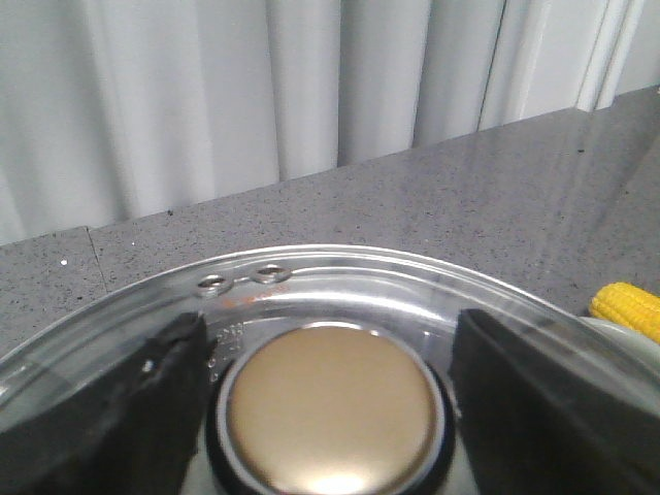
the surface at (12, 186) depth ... 17 in
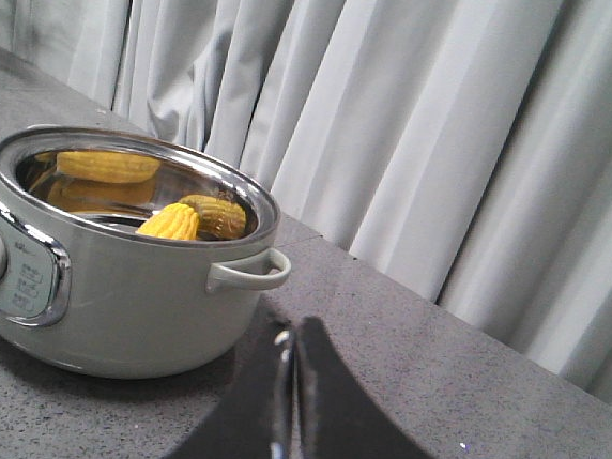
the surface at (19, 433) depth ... 14 in
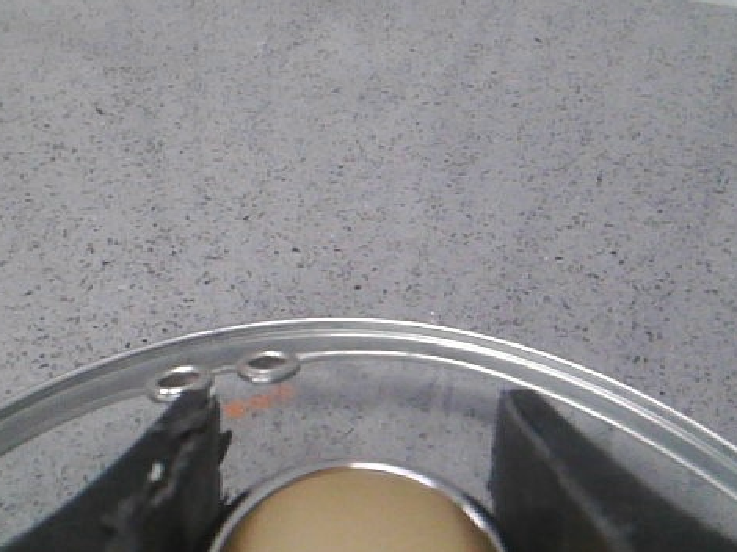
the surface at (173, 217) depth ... 13 in
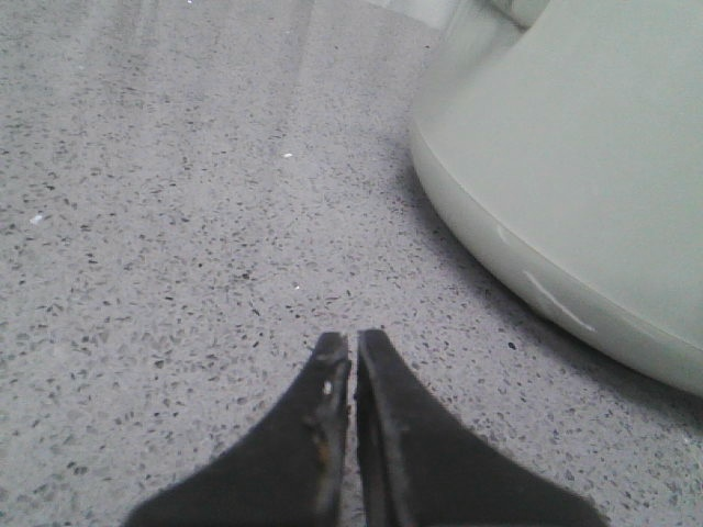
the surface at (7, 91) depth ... 9 in
